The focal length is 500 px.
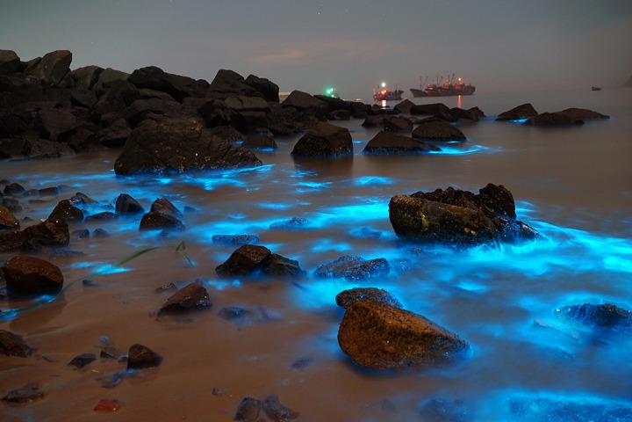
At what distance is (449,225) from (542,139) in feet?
28.8

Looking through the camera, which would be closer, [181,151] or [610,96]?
[181,151]

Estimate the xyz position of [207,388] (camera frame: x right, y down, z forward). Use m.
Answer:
(-0.38, 0.63, 1.76)

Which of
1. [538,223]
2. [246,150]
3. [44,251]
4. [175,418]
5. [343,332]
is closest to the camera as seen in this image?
[175,418]

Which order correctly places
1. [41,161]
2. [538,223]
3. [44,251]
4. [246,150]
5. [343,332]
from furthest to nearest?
[41,161], [246,150], [538,223], [44,251], [343,332]

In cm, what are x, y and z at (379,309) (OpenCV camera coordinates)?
(25, 39, 197)

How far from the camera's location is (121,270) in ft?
9.89

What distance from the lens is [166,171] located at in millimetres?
7227

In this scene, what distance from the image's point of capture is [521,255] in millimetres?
3154

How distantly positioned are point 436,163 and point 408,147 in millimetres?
1371

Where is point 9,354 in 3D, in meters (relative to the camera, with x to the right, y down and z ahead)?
(-1.22, 0.57, 1.98)

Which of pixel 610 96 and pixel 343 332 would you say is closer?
pixel 343 332

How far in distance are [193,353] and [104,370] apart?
0.33 metres

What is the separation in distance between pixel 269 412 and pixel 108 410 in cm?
53

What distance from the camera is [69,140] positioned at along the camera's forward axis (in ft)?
37.3

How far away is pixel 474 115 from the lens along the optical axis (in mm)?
18328

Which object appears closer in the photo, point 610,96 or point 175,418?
point 175,418

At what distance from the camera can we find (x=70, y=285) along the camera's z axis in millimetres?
2740

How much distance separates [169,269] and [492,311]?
1.85 metres

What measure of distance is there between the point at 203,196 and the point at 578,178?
4499mm

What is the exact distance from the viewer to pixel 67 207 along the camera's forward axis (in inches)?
166

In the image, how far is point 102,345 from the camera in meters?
2.06

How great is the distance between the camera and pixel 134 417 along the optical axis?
5.25 feet
